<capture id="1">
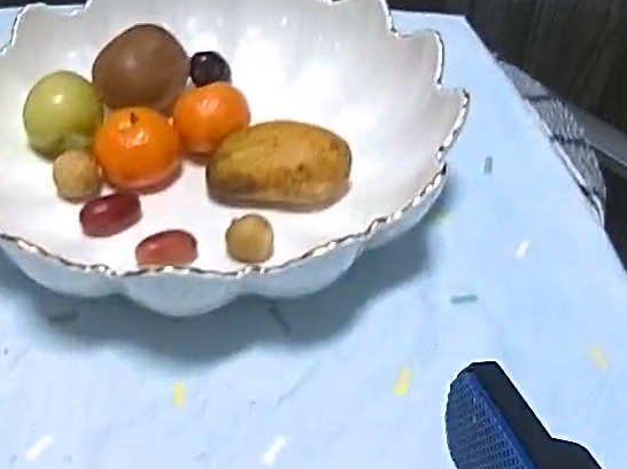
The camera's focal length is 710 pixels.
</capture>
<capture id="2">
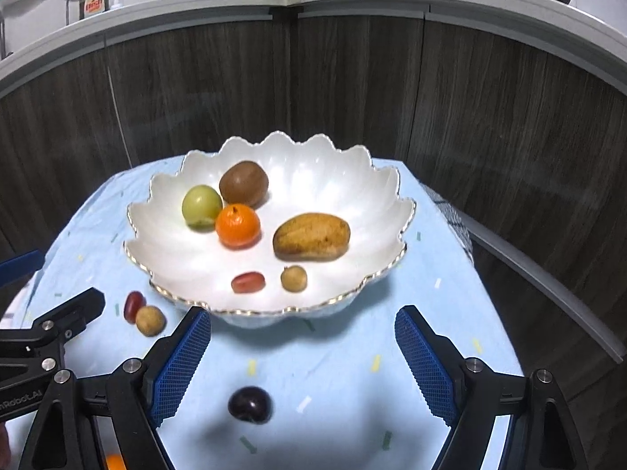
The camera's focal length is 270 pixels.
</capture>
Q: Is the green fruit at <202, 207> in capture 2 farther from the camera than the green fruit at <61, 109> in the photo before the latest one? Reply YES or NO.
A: NO.
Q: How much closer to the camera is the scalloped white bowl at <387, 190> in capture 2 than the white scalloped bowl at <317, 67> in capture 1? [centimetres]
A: 16.3
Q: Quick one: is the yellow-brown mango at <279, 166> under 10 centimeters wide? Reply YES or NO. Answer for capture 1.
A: YES.
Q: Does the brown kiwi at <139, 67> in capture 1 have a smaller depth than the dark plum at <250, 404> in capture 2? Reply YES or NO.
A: NO.
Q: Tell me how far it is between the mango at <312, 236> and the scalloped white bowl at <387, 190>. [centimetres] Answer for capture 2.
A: 9.9
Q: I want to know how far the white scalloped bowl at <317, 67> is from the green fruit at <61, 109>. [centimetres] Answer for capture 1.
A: 16.3
